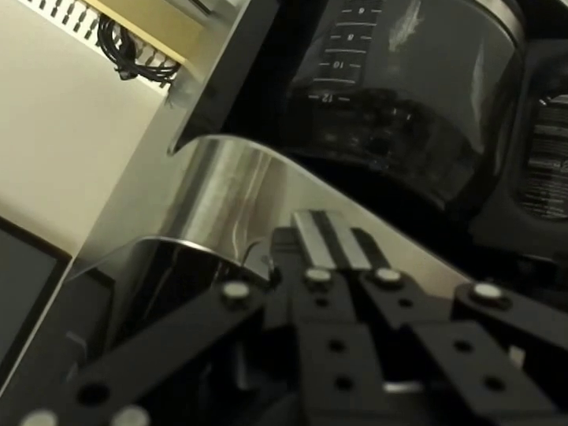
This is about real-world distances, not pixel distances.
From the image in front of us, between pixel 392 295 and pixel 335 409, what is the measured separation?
47 mm

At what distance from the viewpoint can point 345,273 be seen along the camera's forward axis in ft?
0.463

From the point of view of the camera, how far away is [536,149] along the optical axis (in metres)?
0.311

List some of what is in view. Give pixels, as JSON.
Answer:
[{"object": "silver band", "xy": [219, 196]}]

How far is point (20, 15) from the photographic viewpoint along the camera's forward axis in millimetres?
547

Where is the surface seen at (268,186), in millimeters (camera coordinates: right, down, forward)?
(-6, -10, 212)

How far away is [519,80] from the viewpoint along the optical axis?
1.028ft

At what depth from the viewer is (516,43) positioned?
31.4cm

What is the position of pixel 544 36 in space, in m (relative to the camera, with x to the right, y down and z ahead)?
(0.145, -0.099, 0.341)

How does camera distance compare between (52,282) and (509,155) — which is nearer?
(509,155)

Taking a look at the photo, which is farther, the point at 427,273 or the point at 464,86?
the point at 464,86

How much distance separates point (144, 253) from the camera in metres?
0.205

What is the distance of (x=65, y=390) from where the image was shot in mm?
90

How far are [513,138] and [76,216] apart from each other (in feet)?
1.293

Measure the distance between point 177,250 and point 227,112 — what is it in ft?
0.341

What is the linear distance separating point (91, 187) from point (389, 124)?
1.202ft

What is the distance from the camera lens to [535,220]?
0.274 metres

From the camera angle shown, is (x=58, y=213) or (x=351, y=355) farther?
(x=58, y=213)
